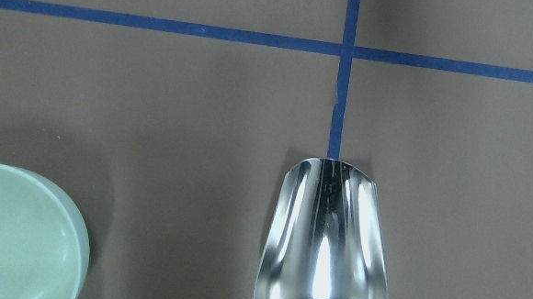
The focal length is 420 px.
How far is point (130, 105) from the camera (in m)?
0.345
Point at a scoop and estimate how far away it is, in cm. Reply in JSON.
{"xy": [322, 276], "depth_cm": 31.7}
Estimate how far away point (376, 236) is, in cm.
33.3
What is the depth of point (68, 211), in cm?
29.4
